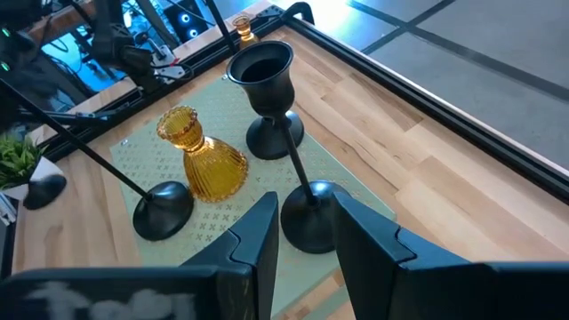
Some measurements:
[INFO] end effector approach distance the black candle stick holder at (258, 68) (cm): 5.1
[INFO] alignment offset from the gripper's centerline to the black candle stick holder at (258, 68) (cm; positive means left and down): (2.3, -4.8)
